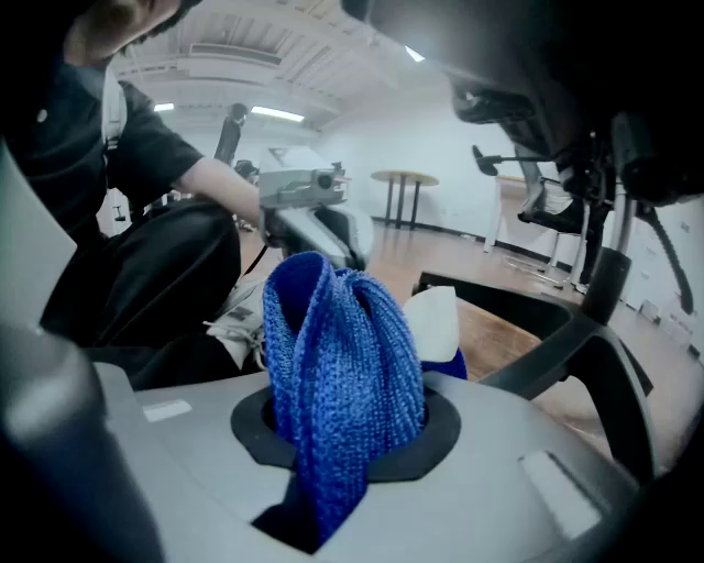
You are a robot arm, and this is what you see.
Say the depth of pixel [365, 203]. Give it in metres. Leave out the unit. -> 2.96
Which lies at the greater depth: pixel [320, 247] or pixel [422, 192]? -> pixel [422, 192]
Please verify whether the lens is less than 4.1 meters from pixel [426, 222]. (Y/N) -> Y
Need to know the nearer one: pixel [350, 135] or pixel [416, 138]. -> pixel [416, 138]
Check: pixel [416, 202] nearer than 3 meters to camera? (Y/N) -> Y
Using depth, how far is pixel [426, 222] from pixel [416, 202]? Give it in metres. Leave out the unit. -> 0.35
